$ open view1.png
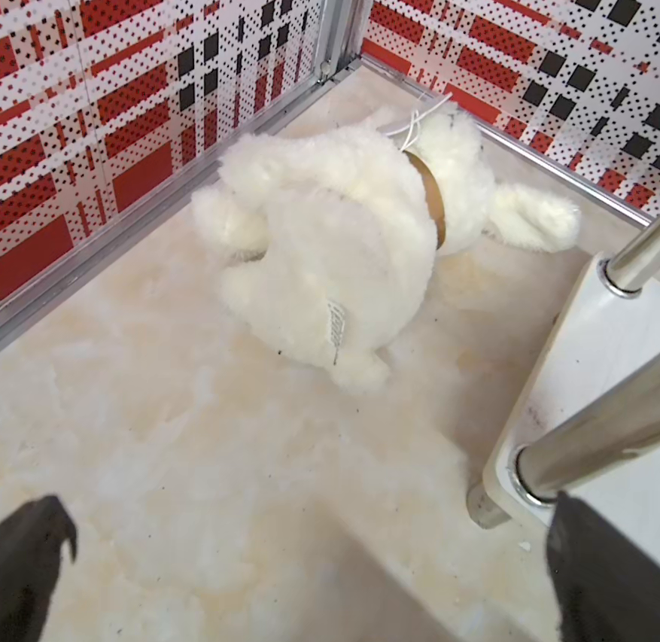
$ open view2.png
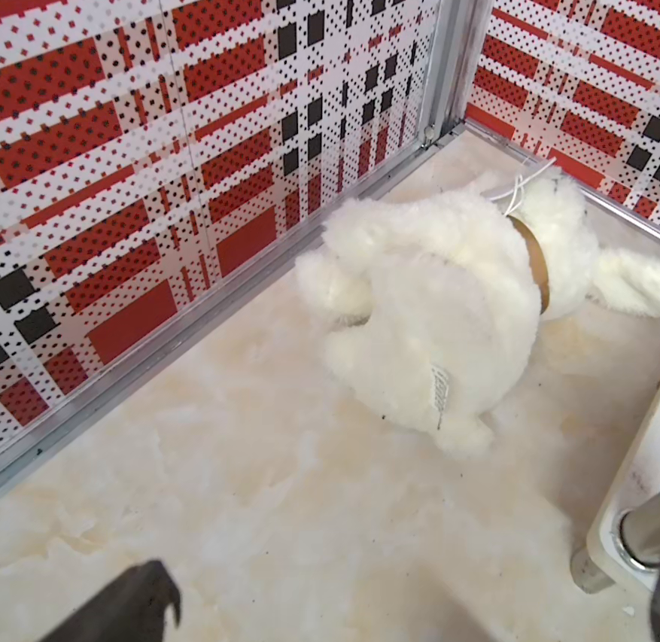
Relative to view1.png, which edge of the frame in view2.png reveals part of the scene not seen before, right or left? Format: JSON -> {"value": "left"}
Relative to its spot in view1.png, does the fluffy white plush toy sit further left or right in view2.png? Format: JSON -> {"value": "right"}
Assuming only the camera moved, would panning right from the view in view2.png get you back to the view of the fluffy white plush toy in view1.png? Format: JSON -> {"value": "yes"}
